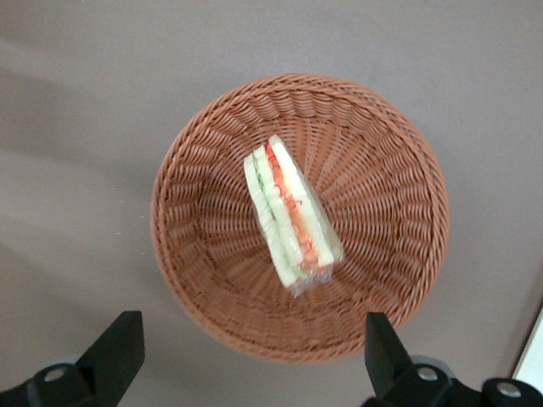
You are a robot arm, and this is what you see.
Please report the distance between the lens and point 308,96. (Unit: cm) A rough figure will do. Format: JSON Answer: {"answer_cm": 36}
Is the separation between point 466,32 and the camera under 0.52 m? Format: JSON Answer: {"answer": true}
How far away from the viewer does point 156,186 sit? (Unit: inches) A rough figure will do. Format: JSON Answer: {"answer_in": 15}
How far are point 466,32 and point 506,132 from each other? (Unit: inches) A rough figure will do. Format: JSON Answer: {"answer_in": 4}
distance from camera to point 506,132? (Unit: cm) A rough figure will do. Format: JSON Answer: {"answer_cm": 39}
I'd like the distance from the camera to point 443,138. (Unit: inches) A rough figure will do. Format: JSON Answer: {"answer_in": 16}
